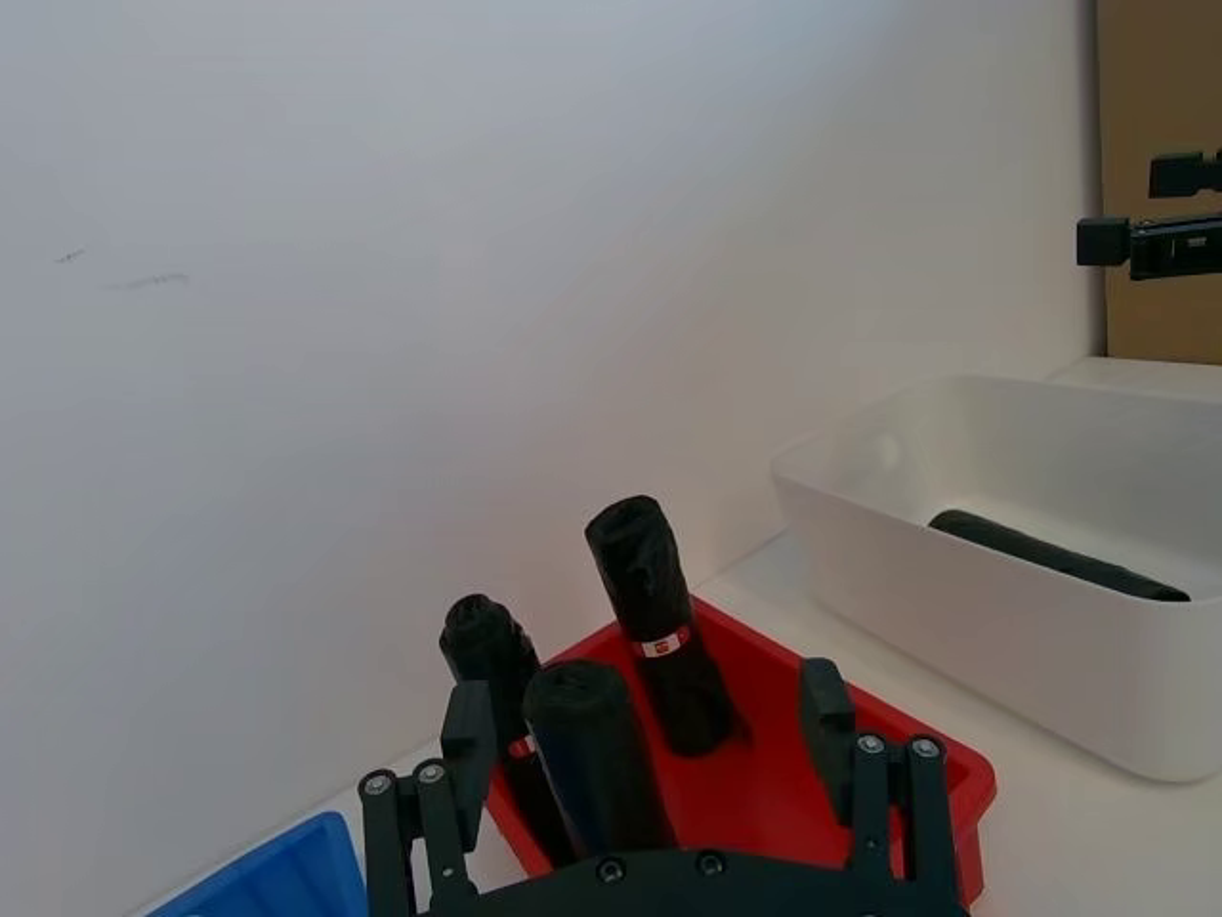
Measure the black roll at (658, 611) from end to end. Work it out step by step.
True size ~ 16.0 cm
Opposite edges: (616, 502), (712, 750)
Apparent size = sqrt((712 - 616)**2 + (750 - 502)**2) = 266 px
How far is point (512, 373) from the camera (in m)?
0.52
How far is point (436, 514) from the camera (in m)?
0.51
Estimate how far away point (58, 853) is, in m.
0.44
